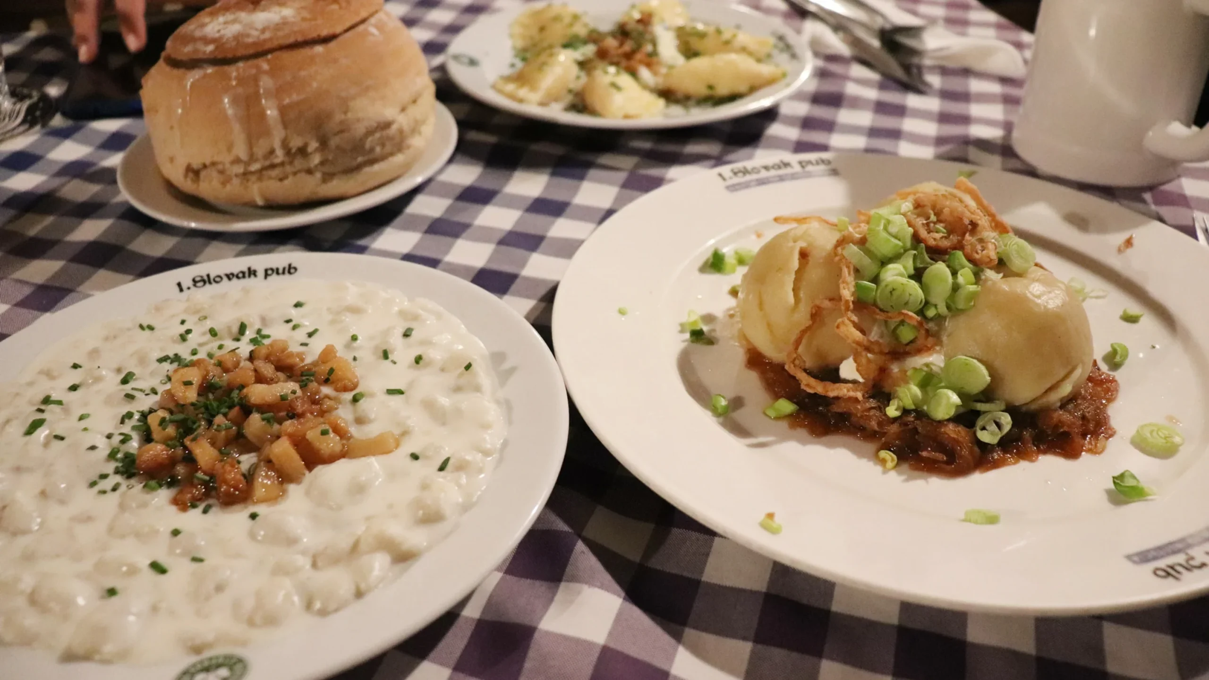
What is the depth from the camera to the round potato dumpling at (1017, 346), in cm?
31.2
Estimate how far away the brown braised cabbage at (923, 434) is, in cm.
30.8
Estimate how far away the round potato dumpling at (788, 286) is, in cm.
34.3
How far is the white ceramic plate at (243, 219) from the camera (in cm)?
44.0
